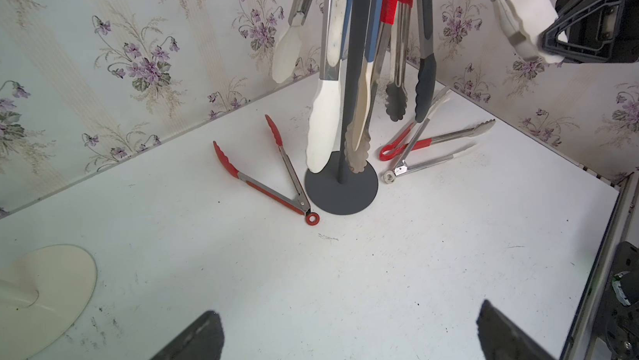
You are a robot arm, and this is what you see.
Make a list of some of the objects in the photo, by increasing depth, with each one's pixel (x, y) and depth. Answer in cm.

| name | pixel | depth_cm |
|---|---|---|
| red handled tongs | [301, 205] | 45.0 |
| red handled tongs | [388, 152] | 55.8 |

